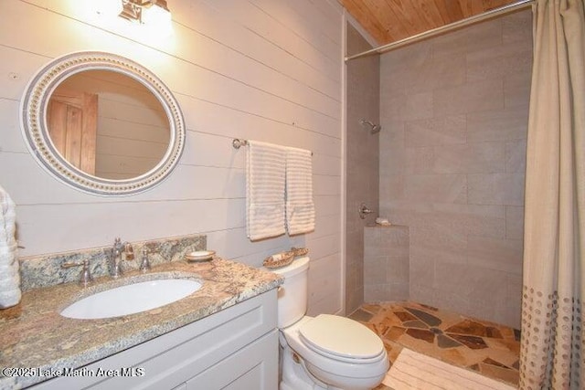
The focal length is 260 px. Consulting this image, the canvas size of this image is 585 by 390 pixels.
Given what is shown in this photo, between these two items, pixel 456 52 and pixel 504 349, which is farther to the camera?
pixel 456 52

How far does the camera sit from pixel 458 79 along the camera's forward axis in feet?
8.31

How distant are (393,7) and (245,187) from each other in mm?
2046

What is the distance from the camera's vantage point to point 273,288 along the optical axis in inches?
39.1

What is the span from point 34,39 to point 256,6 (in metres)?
1.13

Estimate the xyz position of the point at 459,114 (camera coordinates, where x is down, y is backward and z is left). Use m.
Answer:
(-0.77, -2.52, -1.60)

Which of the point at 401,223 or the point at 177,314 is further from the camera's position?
the point at 401,223

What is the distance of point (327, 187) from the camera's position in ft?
7.14

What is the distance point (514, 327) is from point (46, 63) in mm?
3428

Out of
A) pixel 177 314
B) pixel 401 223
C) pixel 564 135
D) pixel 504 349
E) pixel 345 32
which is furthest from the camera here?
pixel 401 223

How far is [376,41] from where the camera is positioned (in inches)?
111

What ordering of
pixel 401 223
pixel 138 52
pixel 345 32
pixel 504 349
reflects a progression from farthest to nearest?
pixel 401 223 > pixel 345 32 > pixel 504 349 > pixel 138 52

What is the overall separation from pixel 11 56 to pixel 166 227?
29.7 inches

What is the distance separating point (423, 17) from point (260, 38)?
1692mm

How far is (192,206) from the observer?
4.18 ft

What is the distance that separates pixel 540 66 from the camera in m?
1.49

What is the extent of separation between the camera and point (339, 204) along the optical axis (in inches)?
91.6

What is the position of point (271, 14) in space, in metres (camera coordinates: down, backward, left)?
(-1.15, -1.67, 0.14)

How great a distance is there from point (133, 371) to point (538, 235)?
1.92 meters

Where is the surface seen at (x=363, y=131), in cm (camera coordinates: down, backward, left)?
(-64, -268, -72)

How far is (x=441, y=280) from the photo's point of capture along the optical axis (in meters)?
2.60

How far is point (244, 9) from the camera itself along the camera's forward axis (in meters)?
1.50

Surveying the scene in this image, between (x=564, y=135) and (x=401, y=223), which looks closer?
(x=564, y=135)
